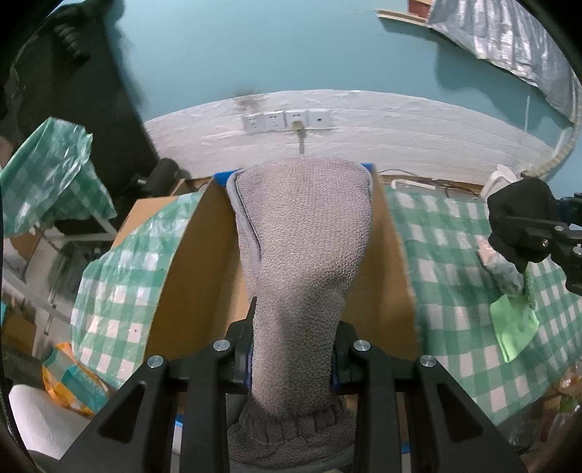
please estimate depth for the surface at (119, 296)
Give it in inches.
Somewhere near 12.6 in.
Would the surface at (237, 340) be farther from the viewpoint than the surface at (412, 250)?
No.
I want to know how far the surface at (214, 260) is from the camera. Give it in inches.
Close to 11.8 in.
State how much farther from the camera the surface at (459, 179) is than the surface at (294, 360). Give it in inches.
Estimated 29.1 in.
